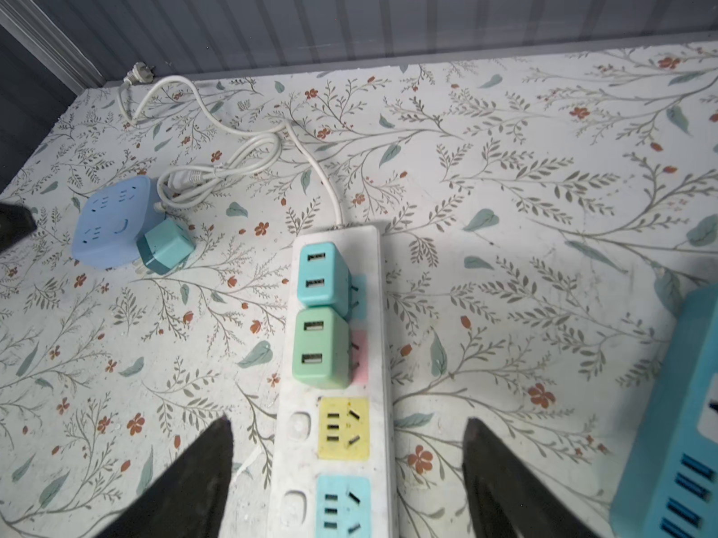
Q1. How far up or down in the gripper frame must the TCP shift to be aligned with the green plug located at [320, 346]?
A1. down: 33 mm

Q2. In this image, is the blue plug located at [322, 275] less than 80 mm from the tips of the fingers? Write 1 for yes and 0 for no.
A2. 0

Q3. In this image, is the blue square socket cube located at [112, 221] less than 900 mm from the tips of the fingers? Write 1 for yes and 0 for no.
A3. 1

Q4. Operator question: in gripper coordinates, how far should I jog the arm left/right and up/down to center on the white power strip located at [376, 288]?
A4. right: 24 mm / down: 33 mm

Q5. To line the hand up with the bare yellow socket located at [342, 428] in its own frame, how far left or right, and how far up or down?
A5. left: 1 mm / down: 91 mm

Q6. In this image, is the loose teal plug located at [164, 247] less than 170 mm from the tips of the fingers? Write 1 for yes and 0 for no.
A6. 0

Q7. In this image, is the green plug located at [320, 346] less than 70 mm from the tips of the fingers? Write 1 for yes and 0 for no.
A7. 0

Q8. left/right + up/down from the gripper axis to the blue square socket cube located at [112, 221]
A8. left: 261 mm / down: 28 mm

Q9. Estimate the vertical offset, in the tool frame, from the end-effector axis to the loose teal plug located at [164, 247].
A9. down: 40 mm

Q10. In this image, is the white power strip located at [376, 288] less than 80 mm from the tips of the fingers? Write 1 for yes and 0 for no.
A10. 0

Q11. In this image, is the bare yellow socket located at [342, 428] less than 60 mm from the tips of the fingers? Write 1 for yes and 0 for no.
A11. 0

